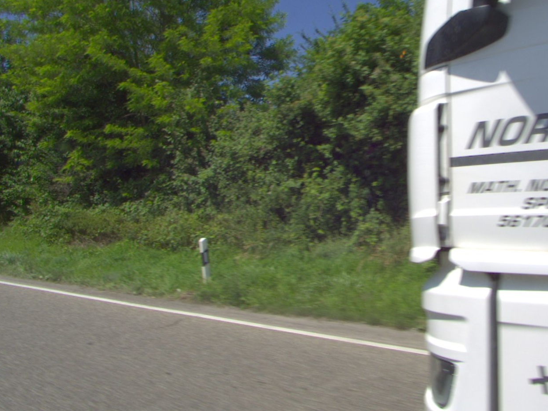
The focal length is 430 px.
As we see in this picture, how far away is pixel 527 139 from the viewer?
117 centimetres

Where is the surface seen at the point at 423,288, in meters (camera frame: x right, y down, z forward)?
(2.55, 1.37, 7.13)

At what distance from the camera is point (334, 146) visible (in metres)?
10.7

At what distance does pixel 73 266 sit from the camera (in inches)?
459

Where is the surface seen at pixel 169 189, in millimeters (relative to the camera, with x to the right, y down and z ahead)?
(-3439, -522, 15160)

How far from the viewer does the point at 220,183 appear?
41.8 ft

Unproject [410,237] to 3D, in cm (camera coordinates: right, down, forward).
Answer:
(276, 62, 845)

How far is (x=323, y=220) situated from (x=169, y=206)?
5.96 metres

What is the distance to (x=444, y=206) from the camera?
8.73 metres

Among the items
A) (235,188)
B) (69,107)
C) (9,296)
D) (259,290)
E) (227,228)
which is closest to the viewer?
(259,290)

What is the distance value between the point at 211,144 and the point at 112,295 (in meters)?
6.83

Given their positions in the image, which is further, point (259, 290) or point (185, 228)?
point (185, 228)

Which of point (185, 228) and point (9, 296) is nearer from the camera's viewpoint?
point (9, 296)

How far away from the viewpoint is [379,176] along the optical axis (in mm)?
10216

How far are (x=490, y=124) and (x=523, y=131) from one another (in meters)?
7.79

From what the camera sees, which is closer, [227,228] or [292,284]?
[292,284]

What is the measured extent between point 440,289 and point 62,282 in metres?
7.94

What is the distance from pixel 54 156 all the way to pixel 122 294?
12.0 metres

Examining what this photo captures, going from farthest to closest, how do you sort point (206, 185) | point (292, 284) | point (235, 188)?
point (206, 185) → point (235, 188) → point (292, 284)

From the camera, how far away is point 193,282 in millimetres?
8094

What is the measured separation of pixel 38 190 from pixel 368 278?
16.1 meters

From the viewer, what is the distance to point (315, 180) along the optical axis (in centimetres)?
1126

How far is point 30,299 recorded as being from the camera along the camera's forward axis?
8.38 m
